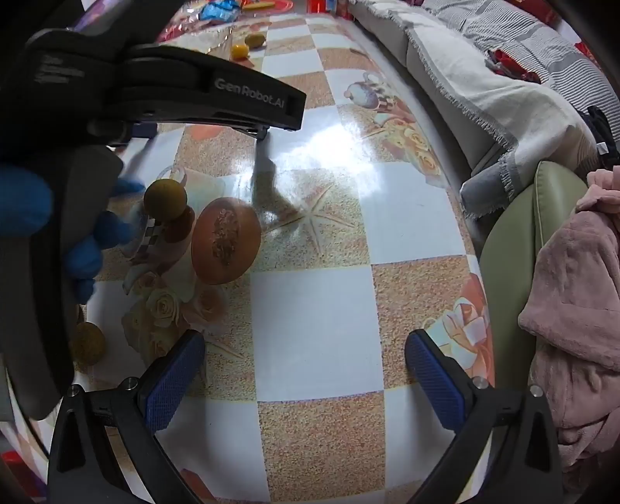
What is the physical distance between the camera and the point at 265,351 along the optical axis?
10.3cm

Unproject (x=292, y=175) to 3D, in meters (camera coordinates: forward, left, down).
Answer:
(0.129, 0.007, -0.050)

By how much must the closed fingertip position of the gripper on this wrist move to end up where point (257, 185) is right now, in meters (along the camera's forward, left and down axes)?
(0.000, 0.028, -0.082)

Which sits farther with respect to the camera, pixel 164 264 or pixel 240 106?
pixel 164 264

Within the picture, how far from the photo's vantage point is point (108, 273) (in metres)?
0.115

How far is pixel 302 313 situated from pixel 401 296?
0.153ft

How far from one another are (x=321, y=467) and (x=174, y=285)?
11.9 centimetres

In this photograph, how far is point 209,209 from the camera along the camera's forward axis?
126mm

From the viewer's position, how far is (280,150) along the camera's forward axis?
0.136m

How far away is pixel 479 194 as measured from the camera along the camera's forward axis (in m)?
0.542

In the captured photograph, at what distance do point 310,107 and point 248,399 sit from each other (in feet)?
0.614

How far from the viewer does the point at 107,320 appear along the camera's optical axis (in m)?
0.107

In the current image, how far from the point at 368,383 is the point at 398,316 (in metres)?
0.034

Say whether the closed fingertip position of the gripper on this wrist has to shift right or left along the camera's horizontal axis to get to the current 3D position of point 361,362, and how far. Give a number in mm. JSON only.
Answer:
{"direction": "right", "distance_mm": 24}

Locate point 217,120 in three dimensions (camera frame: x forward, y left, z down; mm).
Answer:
(85, 38, -62)

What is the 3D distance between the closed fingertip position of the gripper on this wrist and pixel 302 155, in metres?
0.102

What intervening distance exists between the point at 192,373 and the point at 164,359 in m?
0.017

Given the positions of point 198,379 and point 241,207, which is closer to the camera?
point 198,379

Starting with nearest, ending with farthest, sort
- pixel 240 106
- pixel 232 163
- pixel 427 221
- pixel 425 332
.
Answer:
1. pixel 240 106
2. pixel 425 332
3. pixel 427 221
4. pixel 232 163

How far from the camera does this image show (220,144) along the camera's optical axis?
14.3 centimetres

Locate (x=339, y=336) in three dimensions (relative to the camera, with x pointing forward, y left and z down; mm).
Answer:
(102, -16, 32)

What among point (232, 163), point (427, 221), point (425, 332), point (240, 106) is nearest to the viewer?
point (240, 106)

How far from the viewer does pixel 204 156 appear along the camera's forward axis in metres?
0.140

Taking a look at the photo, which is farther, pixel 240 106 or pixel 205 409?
pixel 205 409

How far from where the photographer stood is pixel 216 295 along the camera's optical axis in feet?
0.366

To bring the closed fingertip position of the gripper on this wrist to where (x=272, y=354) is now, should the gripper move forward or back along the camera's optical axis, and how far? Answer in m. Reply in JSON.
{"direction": "back", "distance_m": 0.027}

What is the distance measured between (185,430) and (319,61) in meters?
0.307
